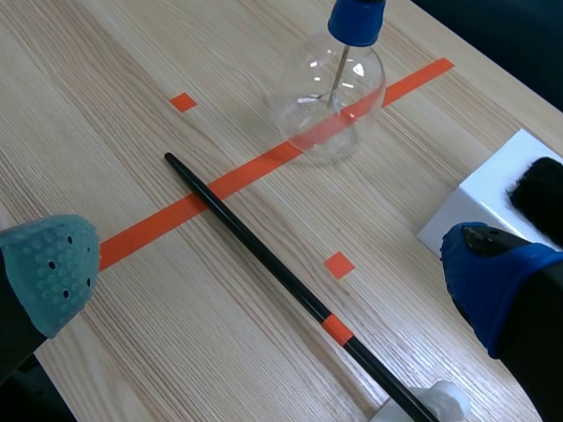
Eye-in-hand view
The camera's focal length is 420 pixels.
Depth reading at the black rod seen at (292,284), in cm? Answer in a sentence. The black rod seen at (292,284) lies at roughly 30.3 cm from the camera.
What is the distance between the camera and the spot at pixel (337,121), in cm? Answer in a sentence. The depth of the spot at pixel (337,121) is 35.9 cm.
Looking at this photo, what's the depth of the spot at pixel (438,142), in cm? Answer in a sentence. The distance from the camera to the spot at pixel (438,142) is 44.2 cm.
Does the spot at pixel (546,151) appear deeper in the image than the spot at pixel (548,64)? No.
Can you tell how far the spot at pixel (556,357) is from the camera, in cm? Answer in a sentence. In this image, the depth of the spot at pixel (556,357) is roughly 7.3 cm.
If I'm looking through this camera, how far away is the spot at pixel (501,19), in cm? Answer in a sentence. The spot at pixel (501,19) appears at a camera distance of 57.3 cm.
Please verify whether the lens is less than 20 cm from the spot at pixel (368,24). No.
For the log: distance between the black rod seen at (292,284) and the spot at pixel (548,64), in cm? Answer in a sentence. Measured in 3D, the distance from the black rod seen at (292,284) to the spot at pixel (548,64) is 49.7 cm.
